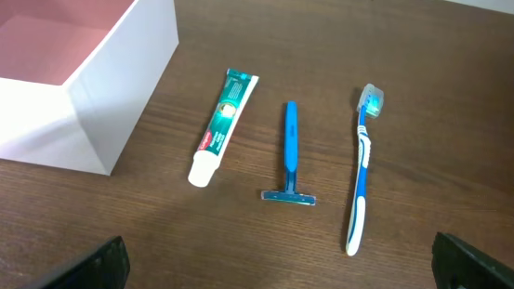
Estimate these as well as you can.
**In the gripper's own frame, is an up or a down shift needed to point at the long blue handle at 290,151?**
Down

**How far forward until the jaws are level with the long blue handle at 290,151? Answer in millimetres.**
161 millimetres

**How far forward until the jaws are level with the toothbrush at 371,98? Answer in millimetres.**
240 millimetres

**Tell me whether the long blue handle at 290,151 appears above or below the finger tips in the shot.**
Above

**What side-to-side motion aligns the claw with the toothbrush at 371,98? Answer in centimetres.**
Right 10.4 centimetres

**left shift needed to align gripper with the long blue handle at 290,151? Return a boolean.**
False

